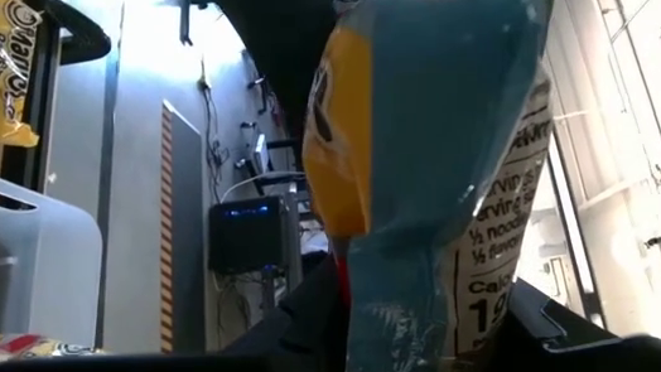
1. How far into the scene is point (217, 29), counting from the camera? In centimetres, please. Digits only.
350
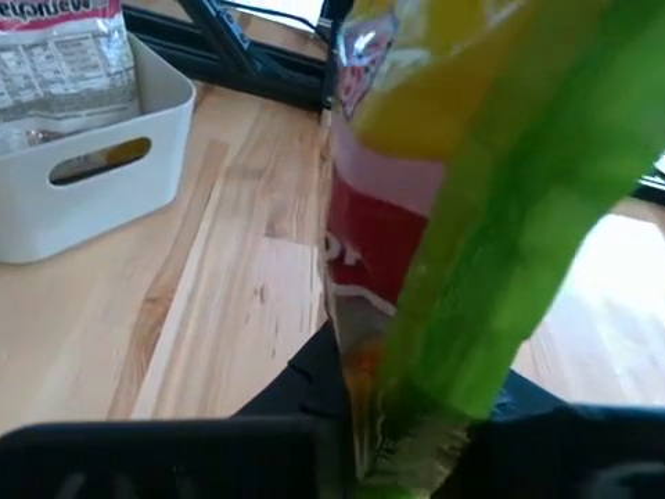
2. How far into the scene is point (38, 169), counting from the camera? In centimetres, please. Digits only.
21
